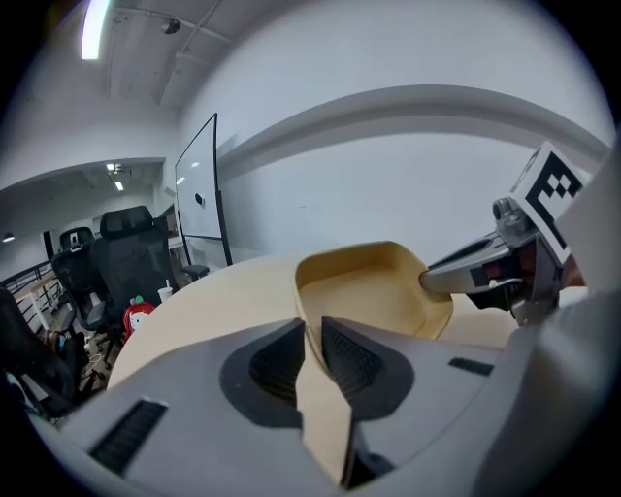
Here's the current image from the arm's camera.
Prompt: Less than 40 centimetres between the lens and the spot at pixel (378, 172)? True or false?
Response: false

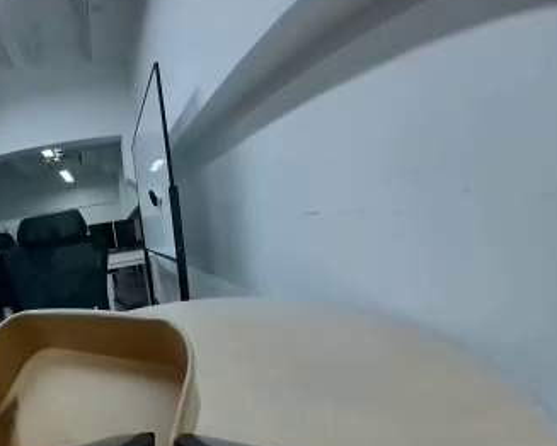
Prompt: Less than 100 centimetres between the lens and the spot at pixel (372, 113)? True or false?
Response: true

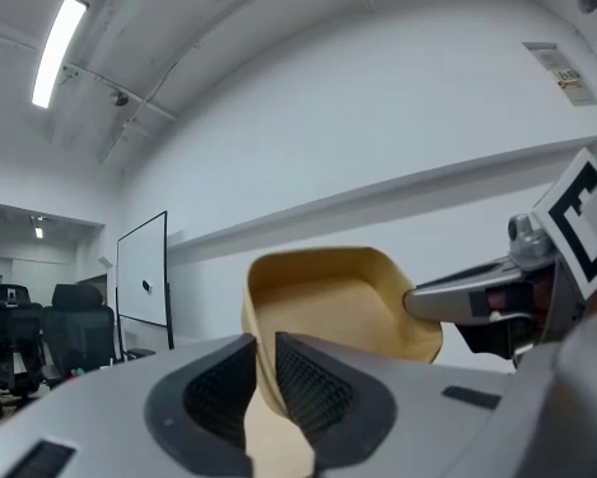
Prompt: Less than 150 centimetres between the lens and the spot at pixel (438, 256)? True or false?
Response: true

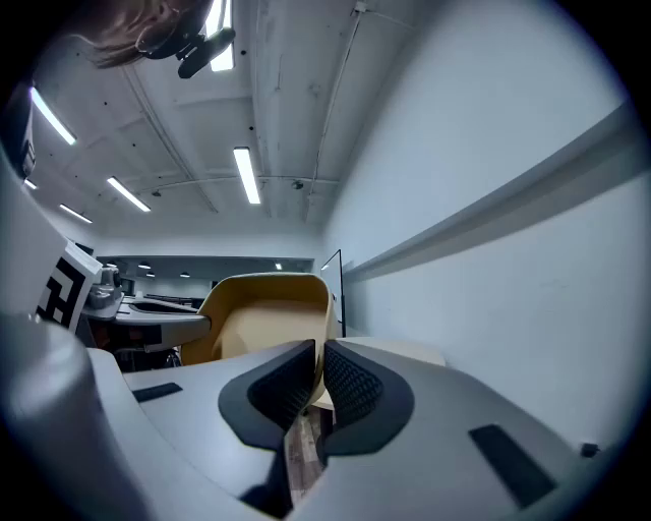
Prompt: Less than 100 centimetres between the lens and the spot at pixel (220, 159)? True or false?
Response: false

